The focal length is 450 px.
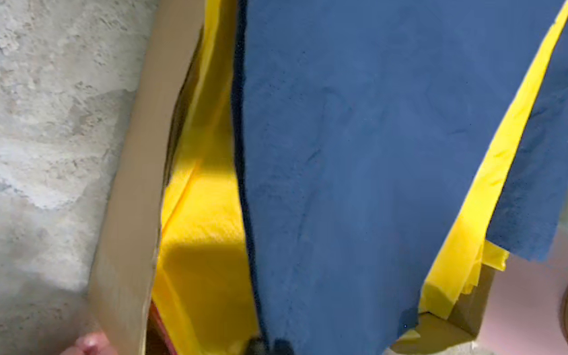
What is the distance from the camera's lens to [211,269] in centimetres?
16.9

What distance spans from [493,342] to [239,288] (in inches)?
10.87

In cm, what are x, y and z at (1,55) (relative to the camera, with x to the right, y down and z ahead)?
(-9.6, -3.9, 14.4)

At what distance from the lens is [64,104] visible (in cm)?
16.0

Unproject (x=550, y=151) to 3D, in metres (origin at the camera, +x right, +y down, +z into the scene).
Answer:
(0.140, -0.015, 0.247)

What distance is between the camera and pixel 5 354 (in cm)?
17.1

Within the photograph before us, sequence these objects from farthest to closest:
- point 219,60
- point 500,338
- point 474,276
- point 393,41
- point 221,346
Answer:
point 500,338, point 474,276, point 393,41, point 221,346, point 219,60

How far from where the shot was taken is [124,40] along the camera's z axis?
0.547 feet

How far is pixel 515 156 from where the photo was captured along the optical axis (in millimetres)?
246

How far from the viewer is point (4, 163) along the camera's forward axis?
15.4cm

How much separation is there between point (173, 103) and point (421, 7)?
117 mm

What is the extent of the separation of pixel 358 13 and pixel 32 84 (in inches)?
4.73

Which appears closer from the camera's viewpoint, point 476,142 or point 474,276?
point 476,142

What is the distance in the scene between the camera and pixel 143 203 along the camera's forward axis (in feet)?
0.486

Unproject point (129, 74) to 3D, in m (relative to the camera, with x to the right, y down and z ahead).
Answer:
(-0.061, -0.038, 0.172)

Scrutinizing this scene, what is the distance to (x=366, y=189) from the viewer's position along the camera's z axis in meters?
0.198

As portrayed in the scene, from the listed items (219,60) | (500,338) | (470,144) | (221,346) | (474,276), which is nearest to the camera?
(219,60)

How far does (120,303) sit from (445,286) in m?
0.177

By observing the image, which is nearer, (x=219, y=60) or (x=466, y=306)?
(x=219, y=60)

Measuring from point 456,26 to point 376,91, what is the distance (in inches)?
2.00

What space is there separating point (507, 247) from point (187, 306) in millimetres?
180

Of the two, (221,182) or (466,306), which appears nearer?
(221,182)

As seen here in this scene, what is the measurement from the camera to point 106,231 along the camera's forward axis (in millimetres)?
174
